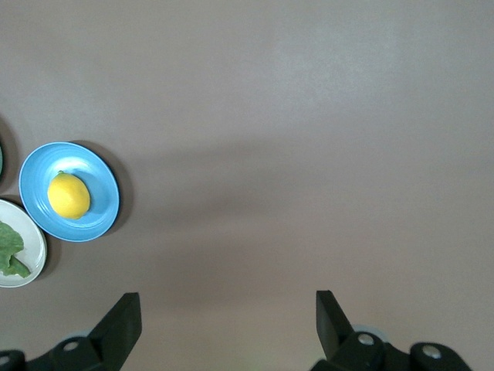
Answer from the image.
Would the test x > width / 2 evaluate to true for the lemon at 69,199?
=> no
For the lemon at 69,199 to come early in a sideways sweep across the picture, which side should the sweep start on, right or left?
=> left
